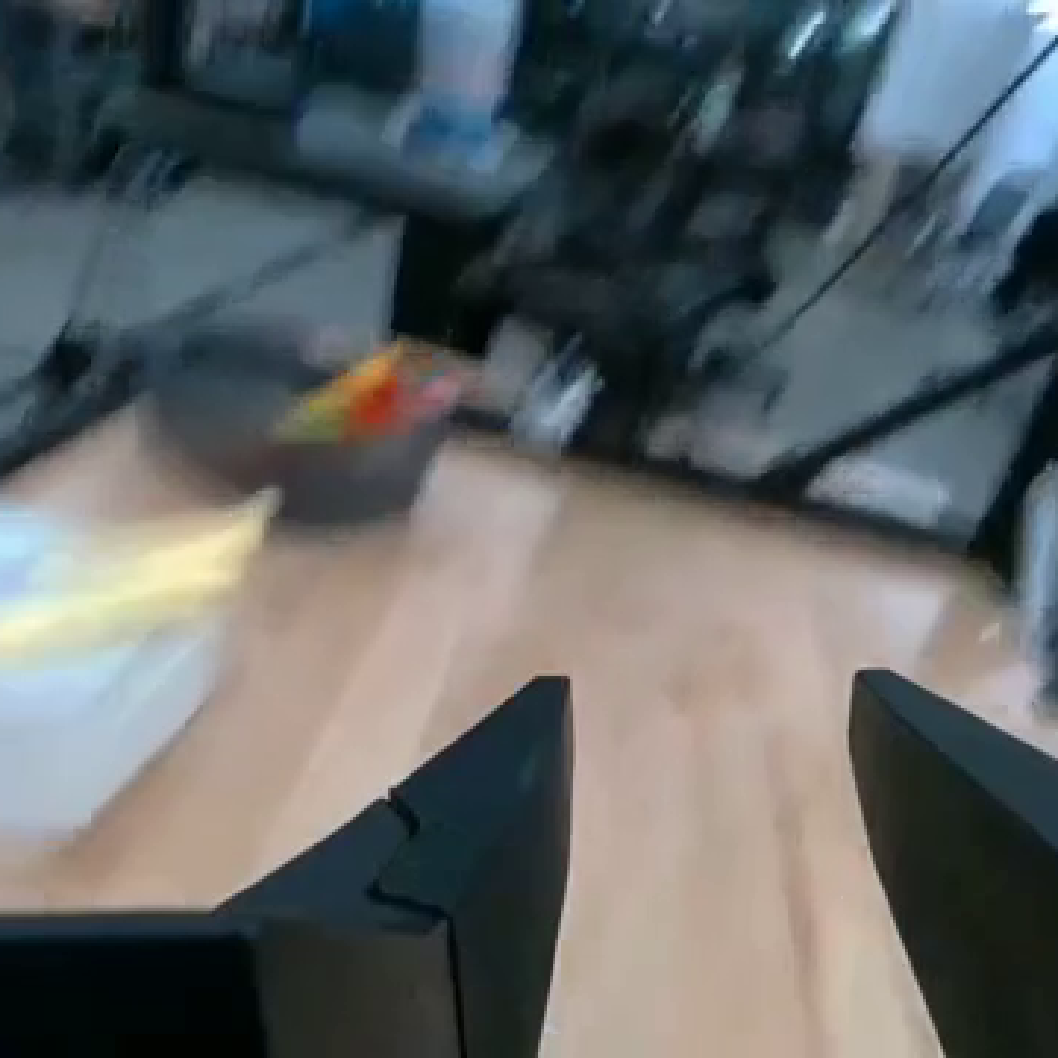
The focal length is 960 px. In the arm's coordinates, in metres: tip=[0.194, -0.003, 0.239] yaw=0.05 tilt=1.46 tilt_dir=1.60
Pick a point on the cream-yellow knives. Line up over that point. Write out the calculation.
Cream-yellow knives: pixel (113, 592)
Where the gripper would land: below the picture
Gap right in the picture: about -0.182 m
Gap up in the picture: about 0.257 m
Picture right, in the arm's axes = (cos(yaw), sin(yaw)) = (cos(0.05), sin(0.05)) = (0.999, 0.050)
Picture up, in the arm's axes = (-sin(yaw), cos(yaw)) = (-0.050, 0.999)
Move = gap right * picture right + gap up * picture up = -0.182 * (0.999, 0.050) + 0.257 * (-0.050, 0.999) = (-0.195, 0.248) m
Target = tip + move = (0.194, -0.003) + (-0.195, 0.248) = (-0.001, 0.245) m
Distance to move = sqrt((-0.195)^2 + 0.248^2) = 0.315 m
Lined up before the move (within 0.02 m)? 0.315 >= 0.02, so no
